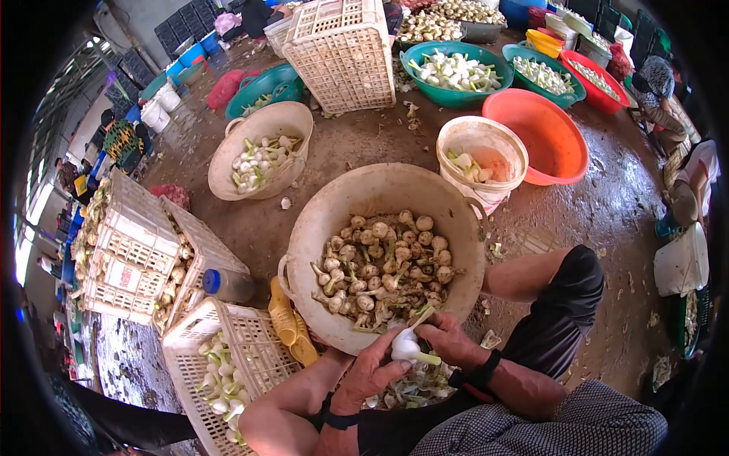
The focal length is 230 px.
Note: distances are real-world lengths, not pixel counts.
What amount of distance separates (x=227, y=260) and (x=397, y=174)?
658 millimetres

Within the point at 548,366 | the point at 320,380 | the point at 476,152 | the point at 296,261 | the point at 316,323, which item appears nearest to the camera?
the point at 548,366

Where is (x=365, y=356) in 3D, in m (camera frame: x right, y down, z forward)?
(-0.009, 0.188, 0.330)

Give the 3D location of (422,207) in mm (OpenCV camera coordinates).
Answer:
(161, -88, 728)

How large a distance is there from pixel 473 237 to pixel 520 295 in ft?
0.667

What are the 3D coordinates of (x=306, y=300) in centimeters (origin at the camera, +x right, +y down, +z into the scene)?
(-17.5, 17.4, 59.4)

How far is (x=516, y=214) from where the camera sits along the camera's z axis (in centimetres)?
73.2

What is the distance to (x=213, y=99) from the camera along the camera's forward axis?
1440 millimetres

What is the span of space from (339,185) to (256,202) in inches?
17.72

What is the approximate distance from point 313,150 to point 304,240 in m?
0.514

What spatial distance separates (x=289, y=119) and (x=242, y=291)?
816mm

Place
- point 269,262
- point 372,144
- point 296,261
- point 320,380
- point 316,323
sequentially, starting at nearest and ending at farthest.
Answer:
1. point 320,380
2. point 316,323
3. point 296,261
4. point 269,262
5. point 372,144

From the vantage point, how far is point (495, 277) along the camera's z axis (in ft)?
1.601

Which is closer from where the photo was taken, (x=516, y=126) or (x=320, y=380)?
(x=320, y=380)

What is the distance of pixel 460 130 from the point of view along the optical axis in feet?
2.136

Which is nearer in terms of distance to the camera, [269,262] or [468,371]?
[468,371]

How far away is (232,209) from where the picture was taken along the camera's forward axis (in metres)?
0.960

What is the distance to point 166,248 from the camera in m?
0.495

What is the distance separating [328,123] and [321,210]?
58.9cm

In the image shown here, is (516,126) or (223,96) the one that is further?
(223,96)

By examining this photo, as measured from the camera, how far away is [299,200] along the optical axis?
2.920ft

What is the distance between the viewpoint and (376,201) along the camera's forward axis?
775 millimetres

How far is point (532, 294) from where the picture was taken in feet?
1.232
